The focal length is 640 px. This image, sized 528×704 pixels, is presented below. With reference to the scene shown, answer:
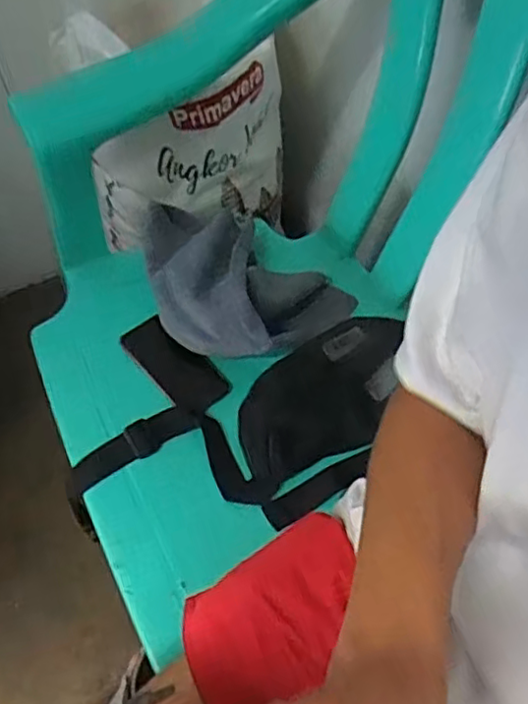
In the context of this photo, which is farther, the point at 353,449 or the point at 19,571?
the point at 19,571

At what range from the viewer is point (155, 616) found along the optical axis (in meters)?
0.594

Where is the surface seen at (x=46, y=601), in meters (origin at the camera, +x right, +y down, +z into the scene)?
(-0.354, 0.406, 1.016)

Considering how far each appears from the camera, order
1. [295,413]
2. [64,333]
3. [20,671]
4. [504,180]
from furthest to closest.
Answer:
[20,671] > [64,333] > [295,413] > [504,180]

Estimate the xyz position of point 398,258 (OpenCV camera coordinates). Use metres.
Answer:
(0.157, -0.110, 0.758)

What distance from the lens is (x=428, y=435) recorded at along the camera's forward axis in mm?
418

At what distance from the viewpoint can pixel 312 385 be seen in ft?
2.212

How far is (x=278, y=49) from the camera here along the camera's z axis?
0.906m

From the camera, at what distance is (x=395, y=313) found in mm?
767

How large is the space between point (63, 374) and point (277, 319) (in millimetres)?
263

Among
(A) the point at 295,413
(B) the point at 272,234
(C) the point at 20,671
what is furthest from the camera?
(C) the point at 20,671

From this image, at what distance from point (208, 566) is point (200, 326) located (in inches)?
10.05

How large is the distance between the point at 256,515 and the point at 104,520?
0.156 meters

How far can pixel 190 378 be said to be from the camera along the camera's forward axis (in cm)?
72.2

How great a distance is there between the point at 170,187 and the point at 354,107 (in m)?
0.313

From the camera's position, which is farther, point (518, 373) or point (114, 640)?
point (114, 640)

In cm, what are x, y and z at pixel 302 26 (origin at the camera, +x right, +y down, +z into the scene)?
(5.2, -44.4, 88.6)

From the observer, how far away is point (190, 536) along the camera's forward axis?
644mm

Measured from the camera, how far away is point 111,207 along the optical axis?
103.6 centimetres

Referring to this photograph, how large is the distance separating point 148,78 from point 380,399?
0.418 metres

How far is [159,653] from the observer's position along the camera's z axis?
1.888 feet

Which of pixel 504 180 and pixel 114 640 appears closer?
pixel 504 180

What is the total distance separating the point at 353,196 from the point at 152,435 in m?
0.357
